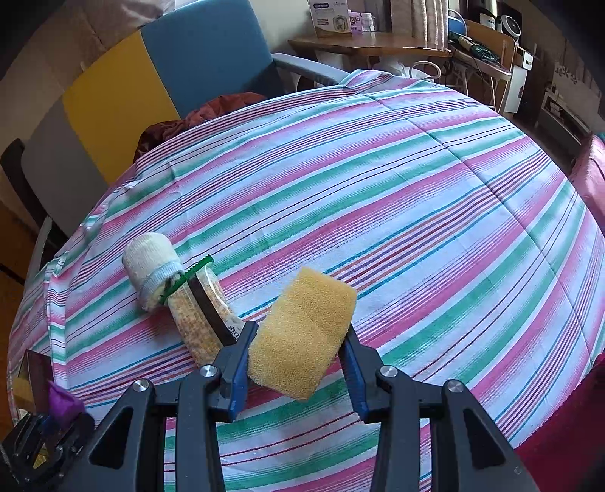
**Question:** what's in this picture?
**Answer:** A black gripper is at a table with a striped cloth, with a yellow sponge between its fingers and a few other items nearby.

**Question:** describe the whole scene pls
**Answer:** A table covered in a pink, green, blue and white striped cloth fills most of the view, with a yellow sponge between two black gripper fingers. To the left of the sponge are a clear packet of small pale pieces and a rolled whitish cloth item. Behind the table there's a blue, yellow and grey chair and a small wooden table with a box on it.

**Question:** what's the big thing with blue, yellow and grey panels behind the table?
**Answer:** It's a chair.

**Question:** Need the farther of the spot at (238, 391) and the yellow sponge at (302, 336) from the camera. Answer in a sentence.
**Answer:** When the spot at (238, 391) and the yellow sponge at (302, 336) are compared by camera distance, the farther is the yellow sponge at (302, 336).

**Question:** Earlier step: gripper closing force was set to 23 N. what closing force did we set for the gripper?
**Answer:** It was set to 23 N.

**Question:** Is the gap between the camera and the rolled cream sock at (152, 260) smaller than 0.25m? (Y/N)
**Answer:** Y.

